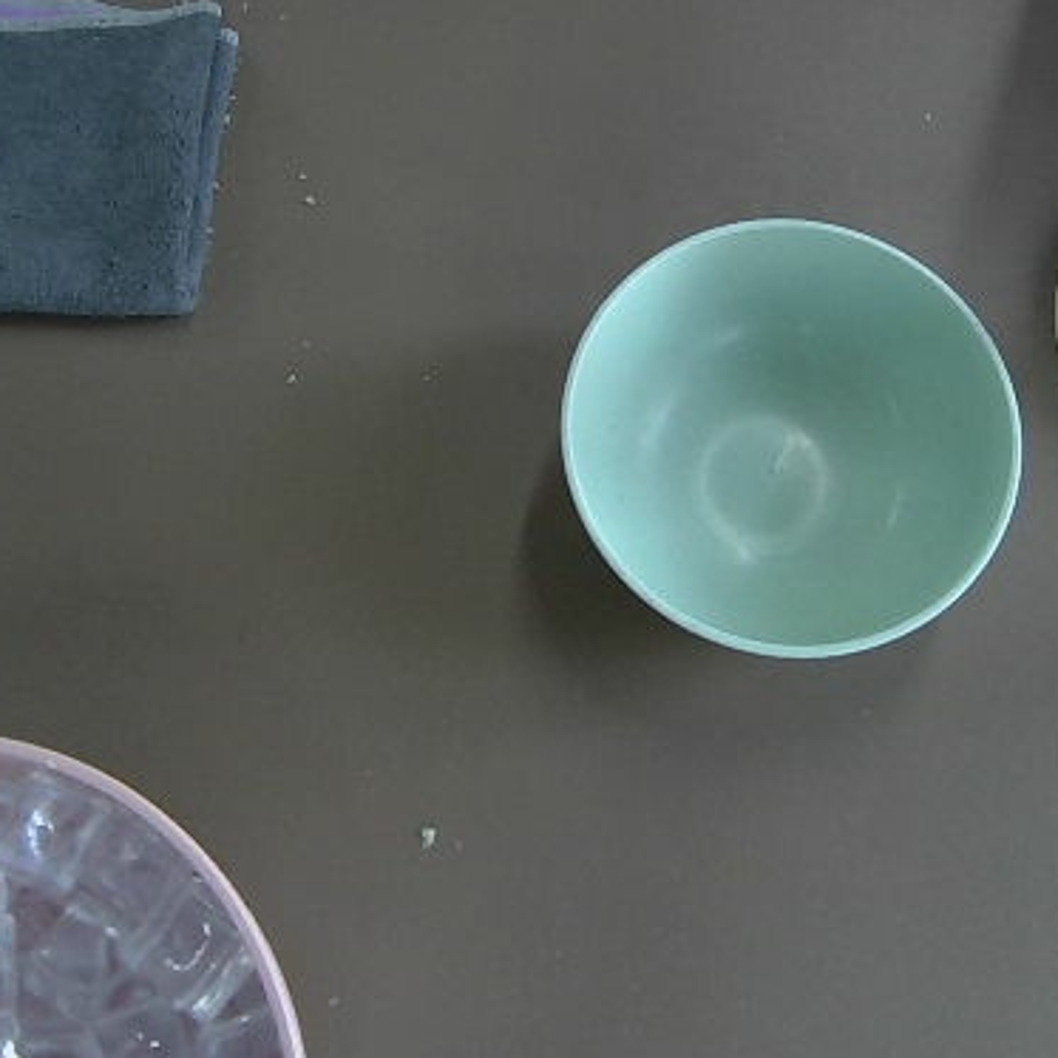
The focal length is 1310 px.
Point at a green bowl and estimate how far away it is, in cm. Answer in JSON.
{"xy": [792, 441], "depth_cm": 43.2}
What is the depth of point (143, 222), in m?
0.46
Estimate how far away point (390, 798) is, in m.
0.41
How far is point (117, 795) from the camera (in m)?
0.31
